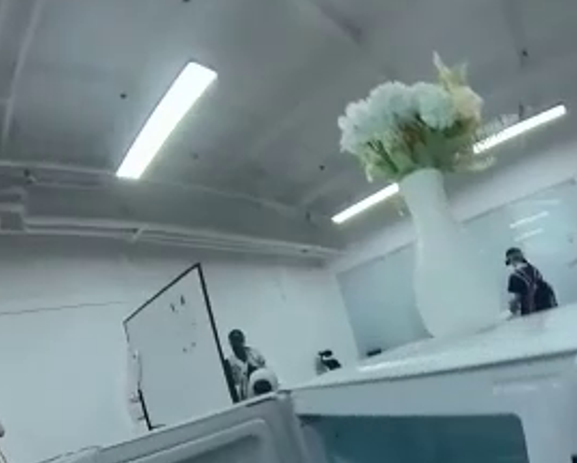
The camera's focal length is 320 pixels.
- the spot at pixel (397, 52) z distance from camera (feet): 11.5
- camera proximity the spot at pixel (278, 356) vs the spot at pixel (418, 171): spot at pixel (418, 171)
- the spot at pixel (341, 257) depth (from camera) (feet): 20.8
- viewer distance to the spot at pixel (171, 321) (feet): 6.8
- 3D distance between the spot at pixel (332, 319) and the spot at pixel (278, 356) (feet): 5.4
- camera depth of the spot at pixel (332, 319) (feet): 19.1
